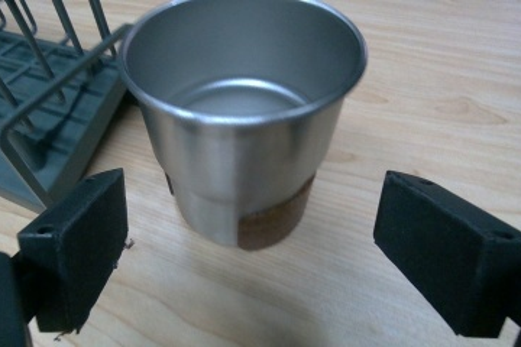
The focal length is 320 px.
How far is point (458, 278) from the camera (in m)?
0.065
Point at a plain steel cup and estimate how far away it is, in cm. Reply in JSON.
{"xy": [242, 68], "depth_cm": 14.0}
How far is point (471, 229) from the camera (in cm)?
6.1
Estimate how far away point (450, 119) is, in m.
0.191
